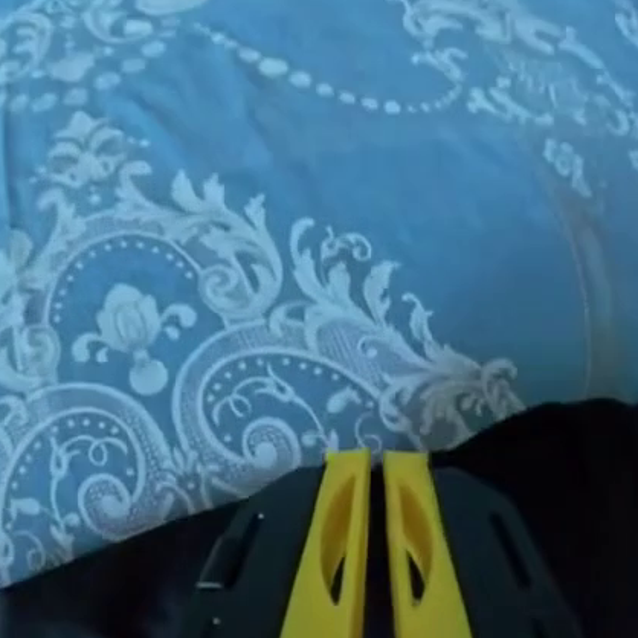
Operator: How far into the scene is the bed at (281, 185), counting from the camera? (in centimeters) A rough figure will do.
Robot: 35 centimeters.
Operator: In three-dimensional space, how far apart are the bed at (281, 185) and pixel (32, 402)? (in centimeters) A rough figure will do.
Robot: 24 centimeters.
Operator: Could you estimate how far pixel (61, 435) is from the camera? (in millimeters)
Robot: 259 millimeters.
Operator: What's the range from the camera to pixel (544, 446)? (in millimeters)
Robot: 256 millimeters.
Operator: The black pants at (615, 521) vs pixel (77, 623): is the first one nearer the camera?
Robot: No.
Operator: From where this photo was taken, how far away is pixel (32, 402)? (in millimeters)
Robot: 265 millimeters.
